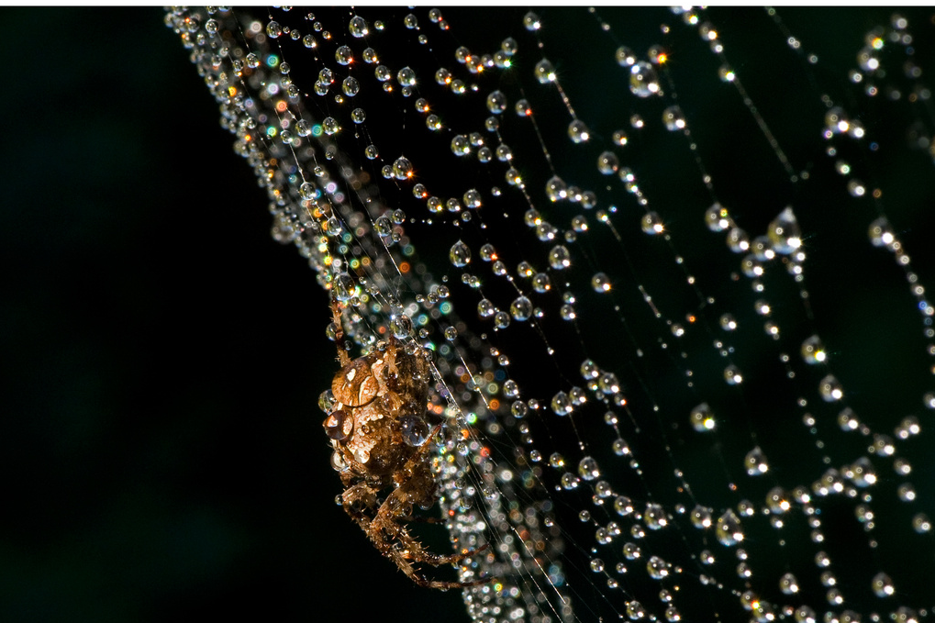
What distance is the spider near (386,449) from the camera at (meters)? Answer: 0.067 metres
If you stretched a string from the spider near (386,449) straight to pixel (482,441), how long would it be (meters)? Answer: 0.007 metres
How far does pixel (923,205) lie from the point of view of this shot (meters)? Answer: 0.081 metres
